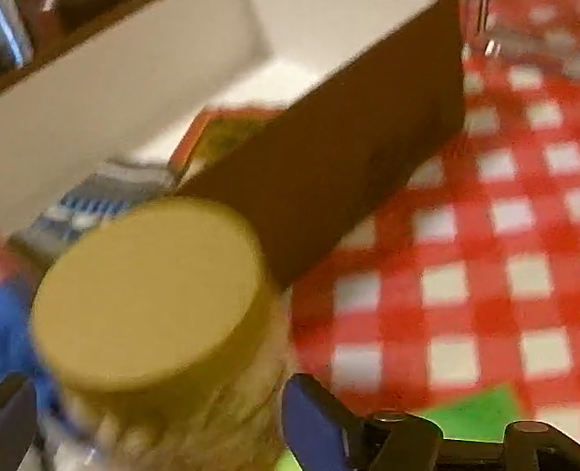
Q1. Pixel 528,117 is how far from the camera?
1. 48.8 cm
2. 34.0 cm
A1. 1.

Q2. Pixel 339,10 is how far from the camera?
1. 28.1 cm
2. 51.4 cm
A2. 2.

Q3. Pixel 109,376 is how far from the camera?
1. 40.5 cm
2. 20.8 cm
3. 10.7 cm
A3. 2.

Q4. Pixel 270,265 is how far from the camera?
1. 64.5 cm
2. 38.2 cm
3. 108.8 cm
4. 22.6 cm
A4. 2.

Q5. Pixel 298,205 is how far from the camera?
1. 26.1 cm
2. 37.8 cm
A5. 2.

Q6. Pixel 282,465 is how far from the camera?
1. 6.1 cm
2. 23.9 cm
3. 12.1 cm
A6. 2.

